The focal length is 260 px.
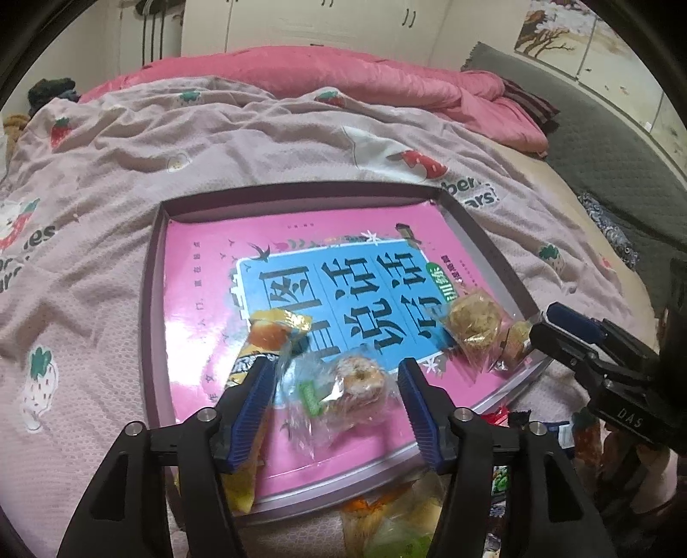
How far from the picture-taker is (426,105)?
66.0cm

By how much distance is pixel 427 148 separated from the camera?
39.2 centimetres

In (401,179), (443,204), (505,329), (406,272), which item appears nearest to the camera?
(505,329)

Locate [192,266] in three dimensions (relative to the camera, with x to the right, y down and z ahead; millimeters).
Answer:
(-110, -21, 178)

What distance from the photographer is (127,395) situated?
11.5 cm

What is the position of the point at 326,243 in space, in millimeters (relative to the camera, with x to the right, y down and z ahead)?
(-10, -44, 224)

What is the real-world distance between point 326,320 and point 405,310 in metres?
0.063

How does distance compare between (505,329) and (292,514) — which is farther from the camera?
(505,329)

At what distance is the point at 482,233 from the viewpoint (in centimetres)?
25.0

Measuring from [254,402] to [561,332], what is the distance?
179 millimetres

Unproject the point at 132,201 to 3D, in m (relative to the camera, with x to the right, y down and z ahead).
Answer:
(-0.199, -0.089, 0.187)

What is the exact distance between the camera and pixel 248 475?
0.090 m

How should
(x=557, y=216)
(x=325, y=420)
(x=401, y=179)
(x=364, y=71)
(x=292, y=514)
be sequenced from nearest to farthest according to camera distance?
1. (x=292, y=514)
2. (x=325, y=420)
3. (x=401, y=179)
4. (x=557, y=216)
5. (x=364, y=71)

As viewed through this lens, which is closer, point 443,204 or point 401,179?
point 443,204

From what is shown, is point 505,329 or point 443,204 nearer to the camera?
point 505,329

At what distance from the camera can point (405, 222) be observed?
266 millimetres

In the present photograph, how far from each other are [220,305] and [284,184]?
0.396 feet

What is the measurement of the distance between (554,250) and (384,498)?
1.260ft

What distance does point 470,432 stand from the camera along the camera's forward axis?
0.208ft

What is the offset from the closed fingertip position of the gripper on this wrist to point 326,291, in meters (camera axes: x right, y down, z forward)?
(-0.008, -0.037, 0.064)

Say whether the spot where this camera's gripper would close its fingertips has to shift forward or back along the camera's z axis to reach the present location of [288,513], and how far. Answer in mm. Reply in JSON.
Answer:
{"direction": "back", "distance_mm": 44}

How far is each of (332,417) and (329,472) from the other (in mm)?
39

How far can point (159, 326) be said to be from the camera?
141mm

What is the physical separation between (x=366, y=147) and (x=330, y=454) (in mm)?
344

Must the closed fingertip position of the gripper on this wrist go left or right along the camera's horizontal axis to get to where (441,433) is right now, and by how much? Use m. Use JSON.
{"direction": "right", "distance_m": 0.031}

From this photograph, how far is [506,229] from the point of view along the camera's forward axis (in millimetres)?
291

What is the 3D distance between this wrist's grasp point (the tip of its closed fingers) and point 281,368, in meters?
0.034
